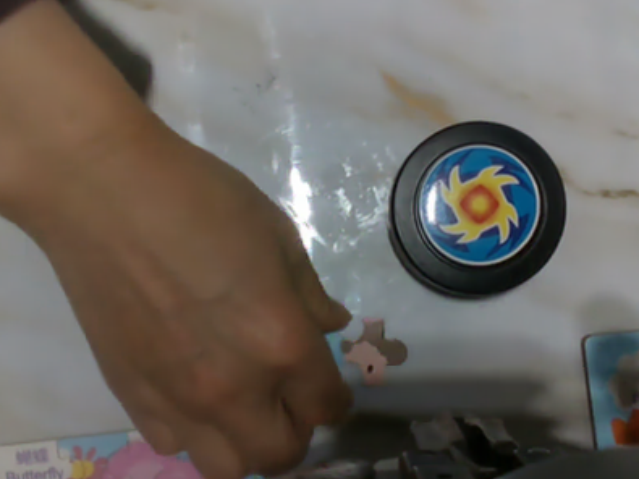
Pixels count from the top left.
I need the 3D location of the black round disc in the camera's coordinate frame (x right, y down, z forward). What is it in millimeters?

(62, -31, 305)

